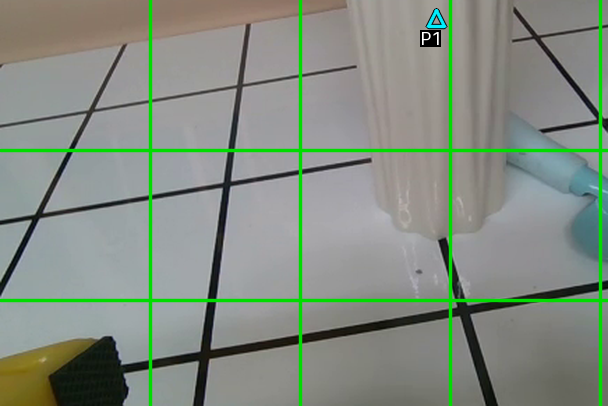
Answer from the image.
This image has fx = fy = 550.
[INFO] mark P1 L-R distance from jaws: right 18 millimetres
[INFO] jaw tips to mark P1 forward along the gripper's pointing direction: 107 millimetres
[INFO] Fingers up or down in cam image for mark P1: up
